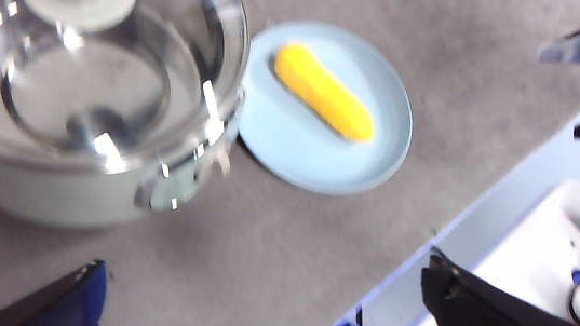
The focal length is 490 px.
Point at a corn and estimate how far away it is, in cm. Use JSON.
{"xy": [323, 91], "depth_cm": 50.5}
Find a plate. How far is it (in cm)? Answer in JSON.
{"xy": [285, 146], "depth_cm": 49.8}
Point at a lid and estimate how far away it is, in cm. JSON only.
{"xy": [76, 44], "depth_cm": 44.6}
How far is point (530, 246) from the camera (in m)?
0.570
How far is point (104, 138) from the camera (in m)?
0.433
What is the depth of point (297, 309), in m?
0.443
